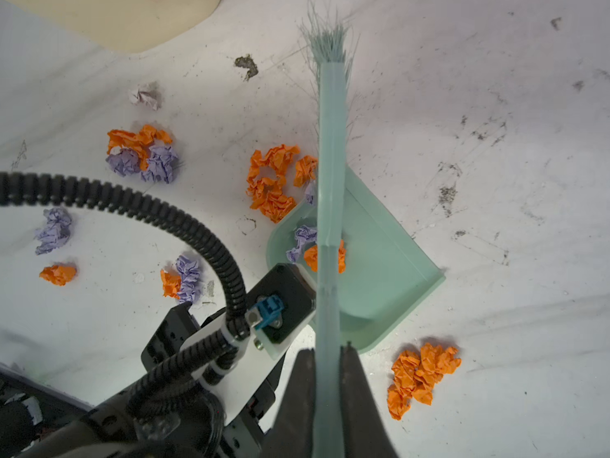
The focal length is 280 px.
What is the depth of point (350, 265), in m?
0.292
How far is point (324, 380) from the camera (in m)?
0.081
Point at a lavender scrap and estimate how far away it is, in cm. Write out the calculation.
Position in the image: (163, 155)
Edges: (156, 180), (163, 146)
Size in the image = sqrt((163 - 156)^2 + (180 - 146)^2) = 35 px
Physical size ≈ 4.0 cm
Distance = focal length * physical size / size in the image = 280 * 4.0 / 35 = 32.0 cm
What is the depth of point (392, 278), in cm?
28.2
